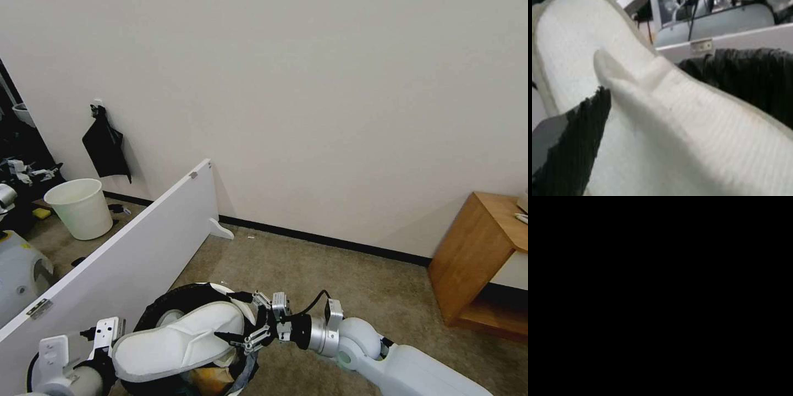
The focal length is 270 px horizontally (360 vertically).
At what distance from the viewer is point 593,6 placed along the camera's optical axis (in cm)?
25.3

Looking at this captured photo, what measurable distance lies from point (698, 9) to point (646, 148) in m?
1.063

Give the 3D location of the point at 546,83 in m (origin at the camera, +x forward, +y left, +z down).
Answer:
(0.214, 0.085, -0.008)

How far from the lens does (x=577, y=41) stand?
0.747 feet

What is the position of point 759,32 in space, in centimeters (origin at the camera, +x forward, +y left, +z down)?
(48.5, -18.1, -9.1)

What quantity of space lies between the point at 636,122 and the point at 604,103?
0.033 m

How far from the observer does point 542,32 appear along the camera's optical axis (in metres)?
0.237

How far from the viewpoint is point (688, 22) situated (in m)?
1.108

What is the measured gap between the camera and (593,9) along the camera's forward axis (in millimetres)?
251

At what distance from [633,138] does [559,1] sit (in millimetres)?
148

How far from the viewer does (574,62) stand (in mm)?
216

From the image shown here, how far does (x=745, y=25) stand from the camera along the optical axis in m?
1.000

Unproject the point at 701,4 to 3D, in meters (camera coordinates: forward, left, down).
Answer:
(1.153, -0.170, -0.304)

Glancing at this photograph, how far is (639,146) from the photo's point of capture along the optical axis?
15.6cm

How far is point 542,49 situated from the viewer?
0.747 feet

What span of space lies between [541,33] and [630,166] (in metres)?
0.133
